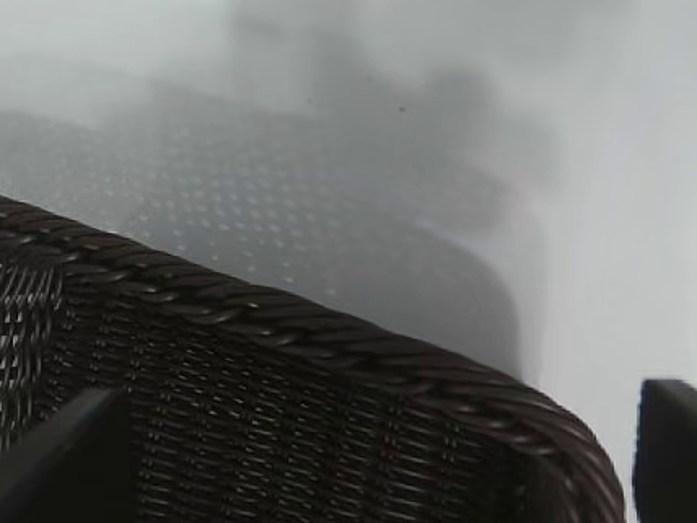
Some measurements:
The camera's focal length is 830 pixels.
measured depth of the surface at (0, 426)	38.8 cm.
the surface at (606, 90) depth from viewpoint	33.0 cm.
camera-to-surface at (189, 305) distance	26.1 cm.
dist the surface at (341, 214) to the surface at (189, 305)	11.4 cm.
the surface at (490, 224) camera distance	33.9 cm.
